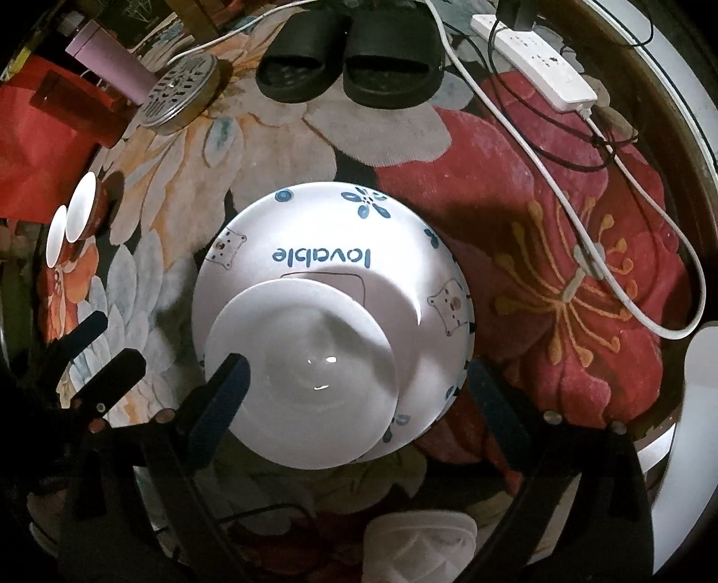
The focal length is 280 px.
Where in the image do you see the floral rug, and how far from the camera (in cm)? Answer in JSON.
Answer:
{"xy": [561, 233], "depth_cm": 20.0}

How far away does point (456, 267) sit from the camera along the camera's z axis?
0.15 meters

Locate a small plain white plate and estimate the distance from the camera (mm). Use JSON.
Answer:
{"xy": [301, 377], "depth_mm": 172}

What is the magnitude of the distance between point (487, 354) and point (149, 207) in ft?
1.31

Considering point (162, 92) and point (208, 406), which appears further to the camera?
point (162, 92)

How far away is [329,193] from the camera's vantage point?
0.557 feet

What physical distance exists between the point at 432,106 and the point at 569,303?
0.23 meters

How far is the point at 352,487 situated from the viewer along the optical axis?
19.6 centimetres

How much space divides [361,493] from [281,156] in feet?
1.06

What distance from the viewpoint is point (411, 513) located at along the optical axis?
179 mm

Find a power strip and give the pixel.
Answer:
[534,58]

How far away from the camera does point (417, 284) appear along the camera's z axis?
0.18m

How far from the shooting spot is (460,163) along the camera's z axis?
219 mm

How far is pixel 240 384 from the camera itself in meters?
0.10

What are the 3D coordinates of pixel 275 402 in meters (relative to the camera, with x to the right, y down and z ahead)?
(-0.052, 0.077, 0.165)

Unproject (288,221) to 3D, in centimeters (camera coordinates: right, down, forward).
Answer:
(-4.6, -4.5, 18.6)

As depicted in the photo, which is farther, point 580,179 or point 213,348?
point 580,179

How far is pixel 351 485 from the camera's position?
0.20m

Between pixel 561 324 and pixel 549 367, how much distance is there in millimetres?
39

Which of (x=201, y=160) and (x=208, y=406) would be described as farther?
(x=201, y=160)
